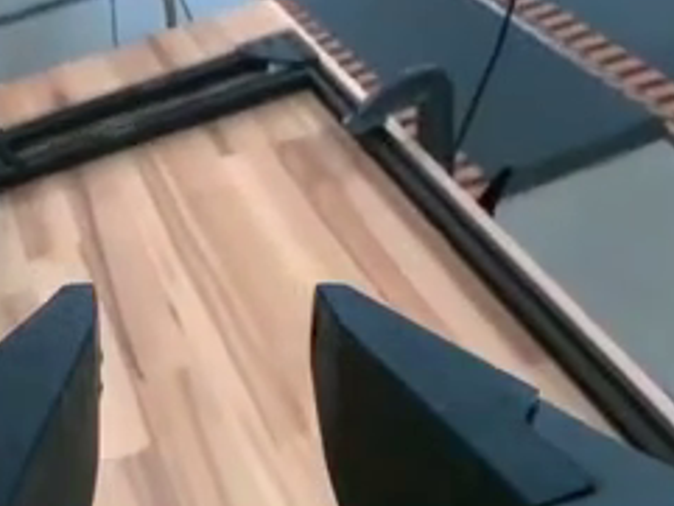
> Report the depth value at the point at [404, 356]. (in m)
0.088 meters
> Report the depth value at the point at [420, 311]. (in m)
0.651 meters
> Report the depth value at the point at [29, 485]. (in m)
0.060 meters
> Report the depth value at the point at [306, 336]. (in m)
0.638 meters
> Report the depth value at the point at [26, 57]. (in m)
2.500 meters
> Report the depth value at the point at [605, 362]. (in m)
0.600 meters
